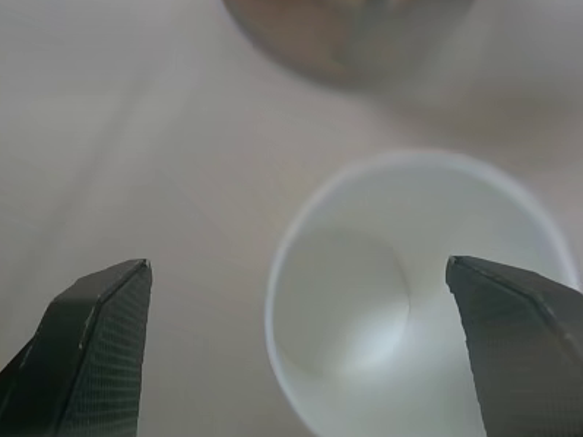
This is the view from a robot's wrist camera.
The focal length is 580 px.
Report the depth value at point (491, 21).
9.3 in
Does point (475, 91) lie beyond 14 in of the camera?
nope
distance from camera to point (348, 108)?
8.8 in
please estimate depth for point (351, 272)
8.4 in
Length of the straight line joining point (351, 272) and point (491, 21)?
4.6 in
Compute the norm of the vector from point (180, 104) to point (348, 108).
2.5 in
Camera distance of point (271, 167)?
8.5 in
I'm checking: point (399, 325) further than 4 in from the camera?
yep
